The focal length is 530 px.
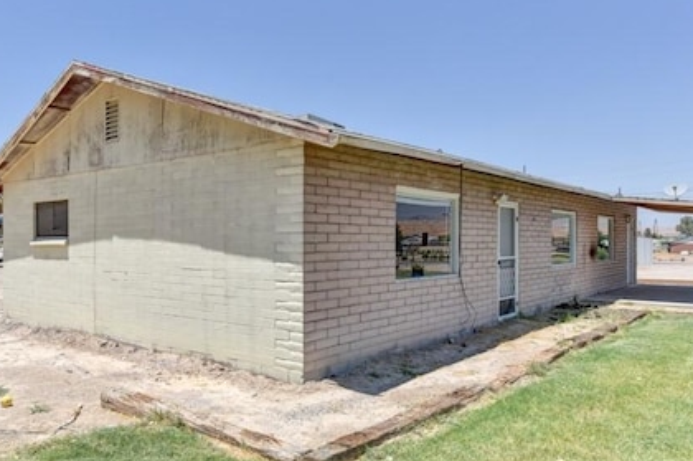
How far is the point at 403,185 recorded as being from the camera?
24.8 feet

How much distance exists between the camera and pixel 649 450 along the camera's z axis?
424cm

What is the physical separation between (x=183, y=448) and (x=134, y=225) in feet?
15.6

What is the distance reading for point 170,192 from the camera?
7.51 metres

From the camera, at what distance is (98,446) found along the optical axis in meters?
4.09

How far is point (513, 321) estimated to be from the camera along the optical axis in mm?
10524

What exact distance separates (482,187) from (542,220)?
3109 millimetres

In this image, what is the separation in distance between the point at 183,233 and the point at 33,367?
2715 millimetres

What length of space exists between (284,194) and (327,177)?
55cm

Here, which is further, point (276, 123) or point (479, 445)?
point (276, 123)

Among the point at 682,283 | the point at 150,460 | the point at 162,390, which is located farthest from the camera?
the point at 682,283

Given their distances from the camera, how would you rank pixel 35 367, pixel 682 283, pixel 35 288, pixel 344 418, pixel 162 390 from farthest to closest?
pixel 682 283, pixel 35 288, pixel 35 367, pixel 162 390, pixel 344 418

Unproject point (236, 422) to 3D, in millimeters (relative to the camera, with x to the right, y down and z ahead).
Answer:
(-1025, 1776, 4860)

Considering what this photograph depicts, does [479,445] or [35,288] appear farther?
[35,288]

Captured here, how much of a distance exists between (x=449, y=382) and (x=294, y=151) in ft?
10.7

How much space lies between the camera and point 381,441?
429 centimetres

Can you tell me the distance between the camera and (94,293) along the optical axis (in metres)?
8.67

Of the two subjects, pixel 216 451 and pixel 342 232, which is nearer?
pixel 216 451

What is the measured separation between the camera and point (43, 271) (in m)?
9.66

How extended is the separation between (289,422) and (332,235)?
2.30 meters

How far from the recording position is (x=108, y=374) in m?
6.70

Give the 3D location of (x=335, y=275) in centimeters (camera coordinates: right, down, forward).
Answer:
(-14, 54, 641)

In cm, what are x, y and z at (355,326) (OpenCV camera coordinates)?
(11, 121, 674)
